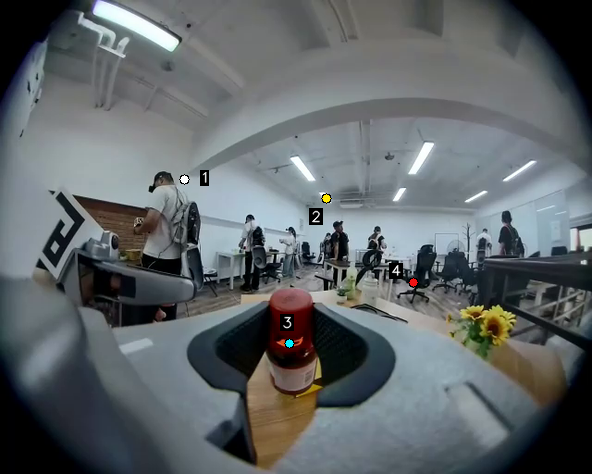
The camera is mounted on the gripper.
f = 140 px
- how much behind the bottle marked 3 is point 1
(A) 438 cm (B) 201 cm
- B
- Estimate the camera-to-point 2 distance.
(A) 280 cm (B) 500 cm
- B
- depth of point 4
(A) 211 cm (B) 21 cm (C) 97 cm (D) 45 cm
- A
